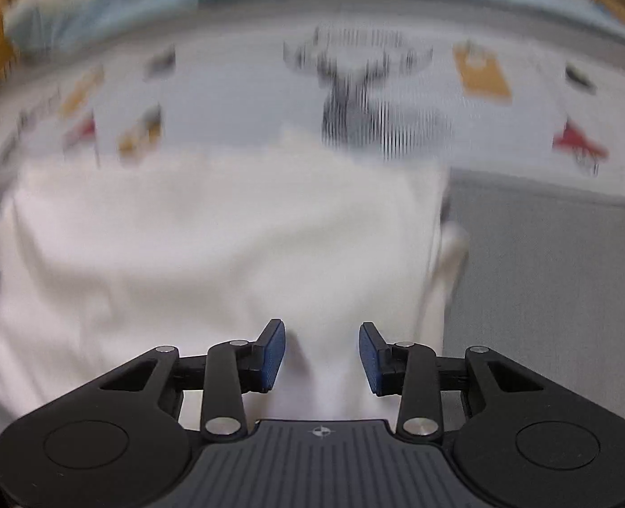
the spot at pixel (483, 253) depth from viewpoint: 23.0 centimetres
camera depth of the spot at pixel (184, 20): 53.7 centimetres
sensor-to-spot at pixel (556, 186) distance: 24.8 centimetres
the spot at pixel (594, 327) vs the spot at pixel (554, 65) nearer: The spot at pixel (594, 327)
the spot at pixel (199, 69) depth value: 40.9 centimetres
